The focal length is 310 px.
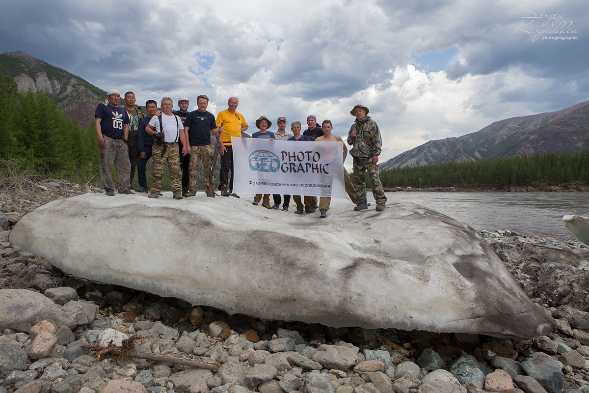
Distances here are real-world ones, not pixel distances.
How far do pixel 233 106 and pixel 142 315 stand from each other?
498 cm

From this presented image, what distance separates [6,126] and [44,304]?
2554cm

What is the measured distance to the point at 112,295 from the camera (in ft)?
15.3

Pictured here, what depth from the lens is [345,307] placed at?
145 inches

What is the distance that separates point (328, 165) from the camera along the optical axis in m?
7.71

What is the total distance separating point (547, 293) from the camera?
5.27 meters

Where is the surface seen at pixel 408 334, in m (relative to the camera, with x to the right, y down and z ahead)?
(1.46, 1.77, 4.02)

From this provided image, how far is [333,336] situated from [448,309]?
1457 mm

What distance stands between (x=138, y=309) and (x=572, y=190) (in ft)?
243

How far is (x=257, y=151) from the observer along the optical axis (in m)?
7.71

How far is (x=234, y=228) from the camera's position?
4523 millimetres

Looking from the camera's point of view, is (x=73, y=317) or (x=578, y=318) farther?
(x=578, y=318)

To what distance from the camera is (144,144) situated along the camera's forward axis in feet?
25.0

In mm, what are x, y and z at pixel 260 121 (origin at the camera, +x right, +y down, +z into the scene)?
(-855, -1917, 7953)

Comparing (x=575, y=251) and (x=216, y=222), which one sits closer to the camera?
(x=216, y=222)

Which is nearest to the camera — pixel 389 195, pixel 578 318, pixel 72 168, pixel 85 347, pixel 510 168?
pixel 85 347

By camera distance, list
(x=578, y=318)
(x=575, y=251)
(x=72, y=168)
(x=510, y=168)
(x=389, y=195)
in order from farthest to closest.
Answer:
(x=510, y=168) → (x=389, y=195) → (x=72, y=168) → (x=575, y=251) → (x=578, y=318)

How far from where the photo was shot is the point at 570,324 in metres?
4.49

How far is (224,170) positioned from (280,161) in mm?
1392

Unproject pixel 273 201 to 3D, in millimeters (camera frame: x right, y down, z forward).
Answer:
(-714, 172, 10453)

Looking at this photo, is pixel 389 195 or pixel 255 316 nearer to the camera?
pixel 255 316

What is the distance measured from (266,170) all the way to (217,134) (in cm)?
144

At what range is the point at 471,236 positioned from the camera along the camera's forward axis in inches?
198
